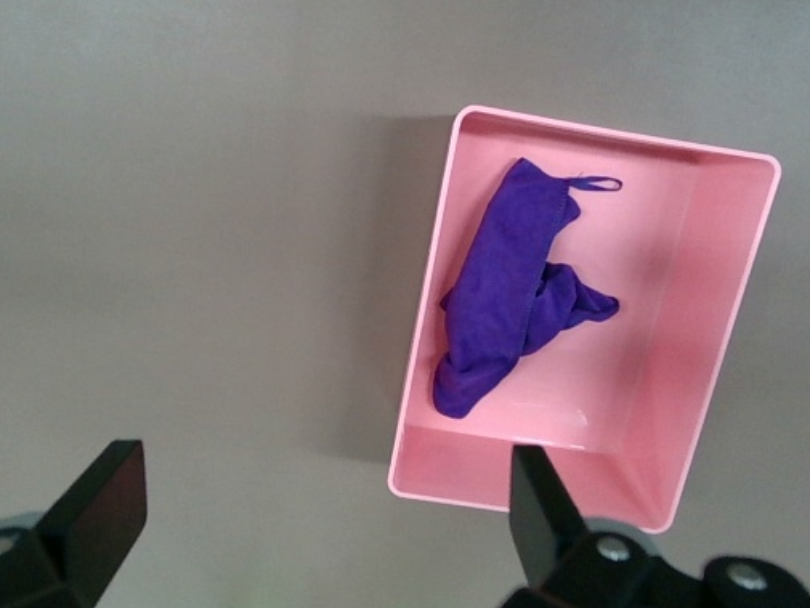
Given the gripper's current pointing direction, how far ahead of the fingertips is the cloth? around 36.6 centimetres
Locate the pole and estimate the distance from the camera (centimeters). not in frame
